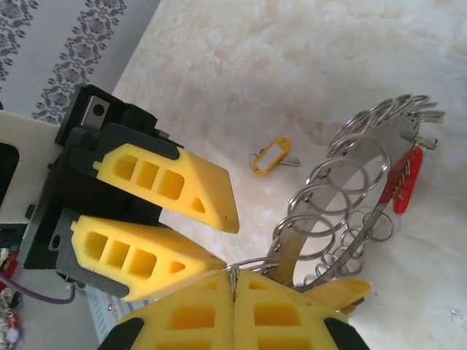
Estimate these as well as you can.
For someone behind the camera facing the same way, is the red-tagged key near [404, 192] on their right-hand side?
yes
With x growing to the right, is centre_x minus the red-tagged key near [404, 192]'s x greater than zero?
no
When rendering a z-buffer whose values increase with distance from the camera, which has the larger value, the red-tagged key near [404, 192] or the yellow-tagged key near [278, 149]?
the yellow-tagged key
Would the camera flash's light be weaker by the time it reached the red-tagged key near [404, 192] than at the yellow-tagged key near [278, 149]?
no
